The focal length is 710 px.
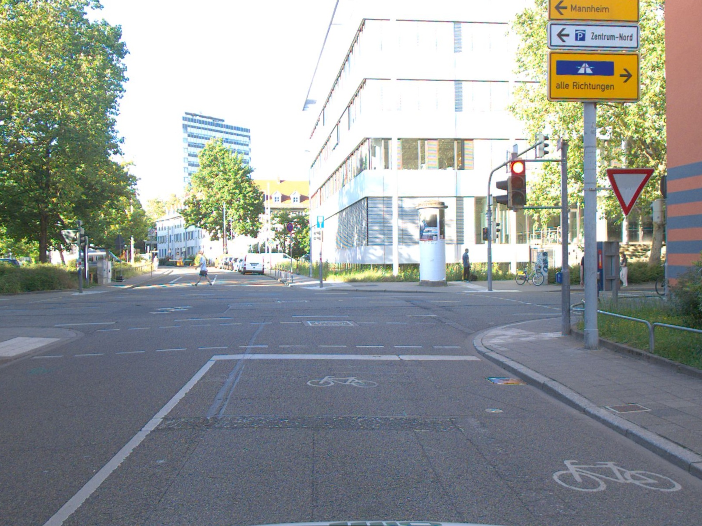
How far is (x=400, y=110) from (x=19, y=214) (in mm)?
24578

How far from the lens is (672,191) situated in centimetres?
1722

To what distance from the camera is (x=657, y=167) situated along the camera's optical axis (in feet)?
37.0

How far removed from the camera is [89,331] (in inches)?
646

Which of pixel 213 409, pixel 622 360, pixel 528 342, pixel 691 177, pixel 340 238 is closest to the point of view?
pixel 213 409

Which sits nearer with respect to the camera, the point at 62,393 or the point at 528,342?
the point at 62,393

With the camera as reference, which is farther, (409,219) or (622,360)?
(409,219)

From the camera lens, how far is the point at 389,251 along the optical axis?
4716cm

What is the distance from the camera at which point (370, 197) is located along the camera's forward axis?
154ft

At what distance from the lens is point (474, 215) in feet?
186

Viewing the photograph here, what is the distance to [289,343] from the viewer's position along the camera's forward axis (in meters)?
12.9

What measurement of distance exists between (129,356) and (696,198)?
12.8 metres

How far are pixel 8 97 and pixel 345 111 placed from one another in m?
31.2

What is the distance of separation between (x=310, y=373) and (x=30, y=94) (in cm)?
2584

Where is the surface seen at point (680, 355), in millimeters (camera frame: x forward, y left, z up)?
(9459, -4388, -1173)

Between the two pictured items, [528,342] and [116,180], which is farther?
[116,180]

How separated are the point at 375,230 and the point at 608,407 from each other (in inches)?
1568

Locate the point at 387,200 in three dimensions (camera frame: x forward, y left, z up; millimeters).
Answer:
(47260, -2423, 3945)

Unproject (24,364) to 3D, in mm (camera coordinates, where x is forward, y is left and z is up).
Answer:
(11534, 5322, -1578)

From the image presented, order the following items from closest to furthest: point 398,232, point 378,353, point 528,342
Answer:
point 378,353, point 528,342, point 398,232

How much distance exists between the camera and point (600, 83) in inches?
440

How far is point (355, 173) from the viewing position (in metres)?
52.9

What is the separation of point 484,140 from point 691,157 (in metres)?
32.2
